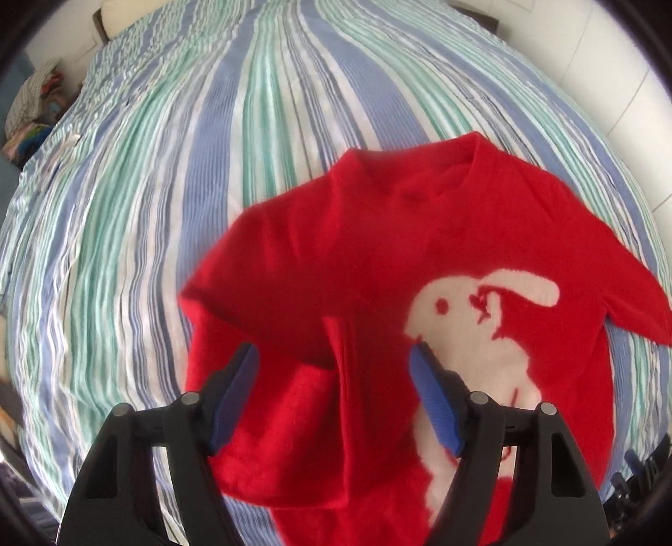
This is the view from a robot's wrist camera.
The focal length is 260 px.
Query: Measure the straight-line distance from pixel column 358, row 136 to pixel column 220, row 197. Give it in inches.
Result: ~5.8 inches
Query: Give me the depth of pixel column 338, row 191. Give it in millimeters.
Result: ~202 millimeters
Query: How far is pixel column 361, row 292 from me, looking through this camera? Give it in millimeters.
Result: ~179 millimeters
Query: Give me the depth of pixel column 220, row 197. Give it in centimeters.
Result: ~21.5 centimeters
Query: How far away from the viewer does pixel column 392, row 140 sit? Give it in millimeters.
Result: ~226 millimeters
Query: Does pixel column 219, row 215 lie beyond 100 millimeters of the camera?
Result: yes
